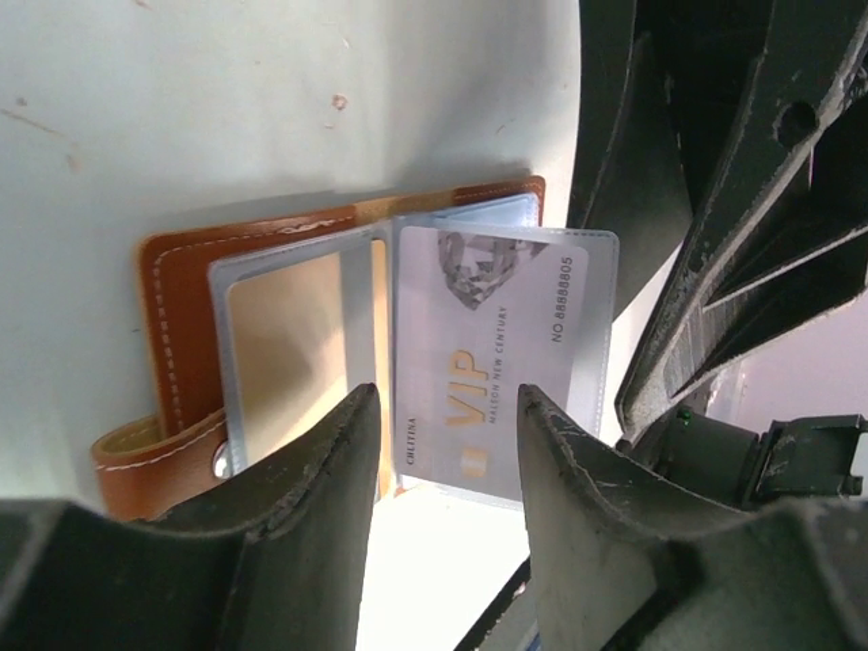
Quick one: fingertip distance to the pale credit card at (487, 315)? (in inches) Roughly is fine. 1in.
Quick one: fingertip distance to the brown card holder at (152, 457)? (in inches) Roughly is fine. 3in.
